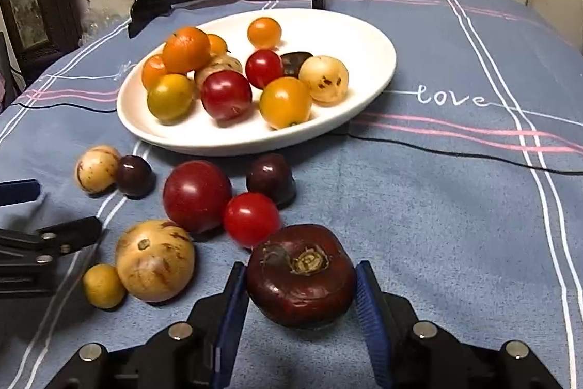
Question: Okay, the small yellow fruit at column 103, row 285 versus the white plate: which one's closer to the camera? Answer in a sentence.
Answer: Out of the small yellow fruit at column 103, row 285 and the white plate, closest to the camera is the small yellow fruit.

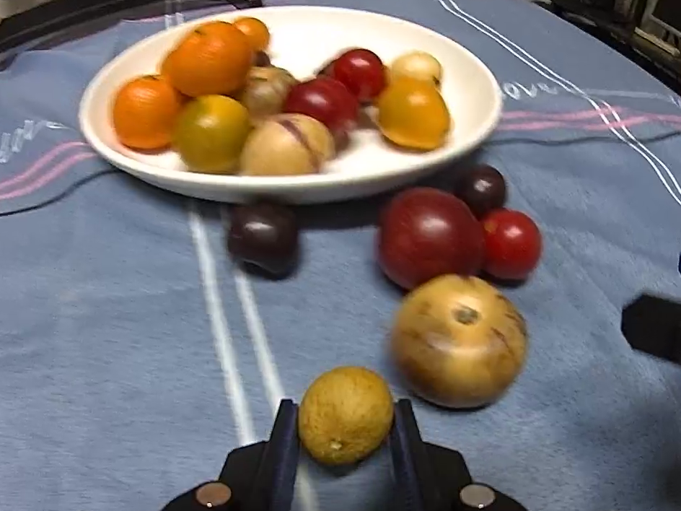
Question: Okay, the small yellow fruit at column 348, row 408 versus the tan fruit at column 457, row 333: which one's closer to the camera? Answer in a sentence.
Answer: Out of the small yellow fruit at column 348, row 408 and the tan fruit at column 457, row 333, closest to the camera is the small yellow fruit.

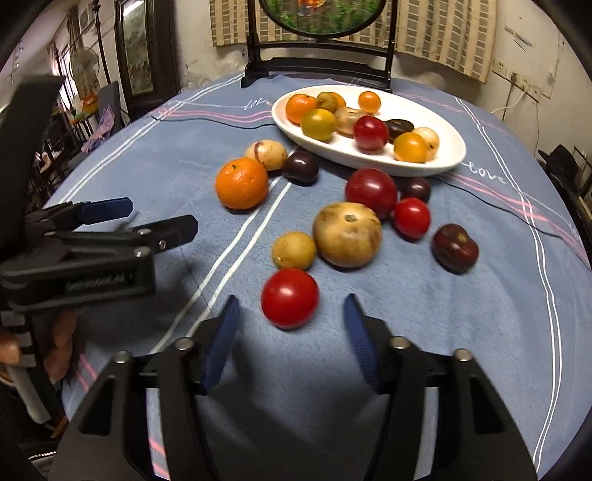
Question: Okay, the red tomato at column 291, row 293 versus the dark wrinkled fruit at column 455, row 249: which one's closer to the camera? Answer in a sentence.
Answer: Out of the red tomato at column 291, row 293 and the dark wrinkled fruit at column 455, row 249, closest to the camera is the red tomato.

